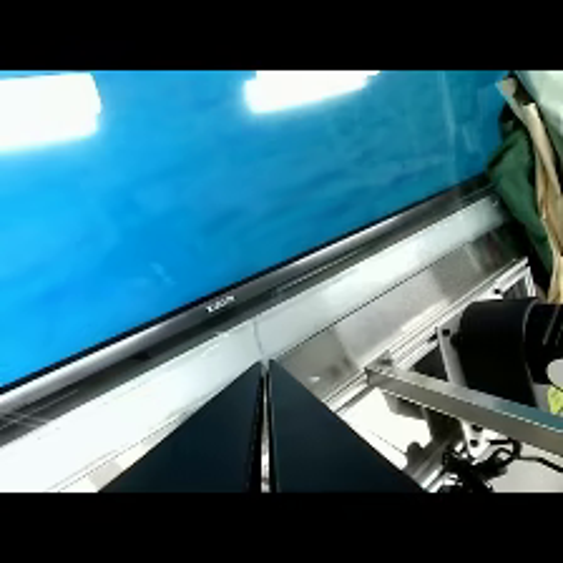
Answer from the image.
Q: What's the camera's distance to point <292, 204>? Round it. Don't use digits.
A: Fifty-four centimetres
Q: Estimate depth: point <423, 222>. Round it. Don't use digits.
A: Sixty-seven centimetres
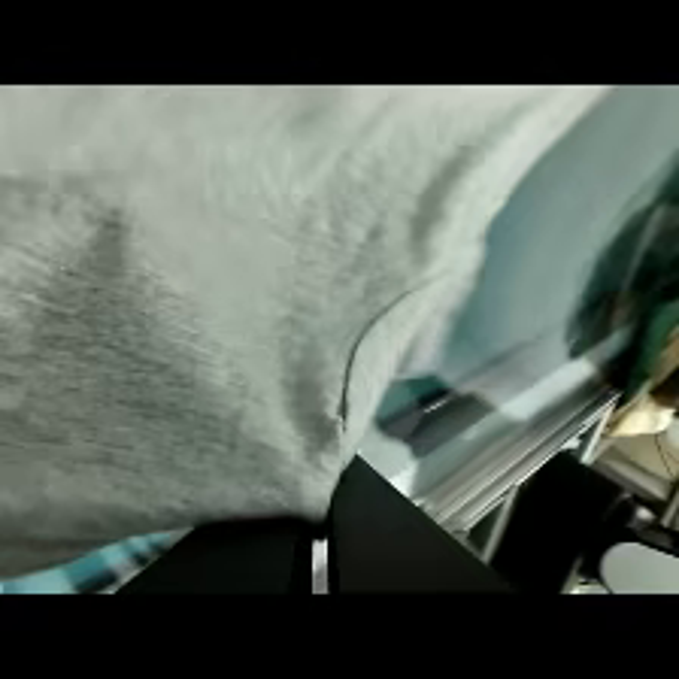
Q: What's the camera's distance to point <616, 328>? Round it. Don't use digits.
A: Seventy-one centimetres
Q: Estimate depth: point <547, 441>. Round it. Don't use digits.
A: Sixty-nine centimetres
